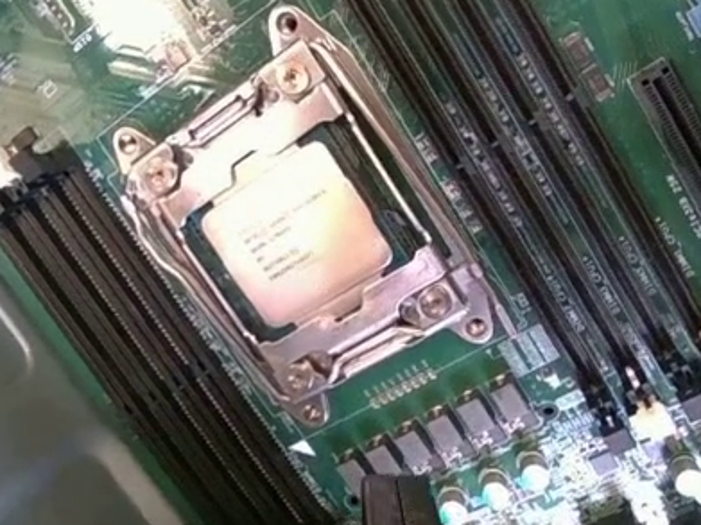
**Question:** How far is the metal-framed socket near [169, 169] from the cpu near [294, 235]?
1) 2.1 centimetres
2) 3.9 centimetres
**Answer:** 2

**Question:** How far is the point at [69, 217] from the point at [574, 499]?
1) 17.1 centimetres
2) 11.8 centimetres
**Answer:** 1

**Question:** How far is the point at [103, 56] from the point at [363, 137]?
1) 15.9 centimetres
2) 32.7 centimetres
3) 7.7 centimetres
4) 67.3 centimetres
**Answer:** 3

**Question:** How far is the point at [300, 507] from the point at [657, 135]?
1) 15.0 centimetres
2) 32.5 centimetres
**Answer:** 1

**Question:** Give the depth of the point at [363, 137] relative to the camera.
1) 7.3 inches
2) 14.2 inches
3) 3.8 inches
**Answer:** 1

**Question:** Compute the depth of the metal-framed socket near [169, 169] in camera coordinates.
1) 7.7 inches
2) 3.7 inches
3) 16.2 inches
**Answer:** 1

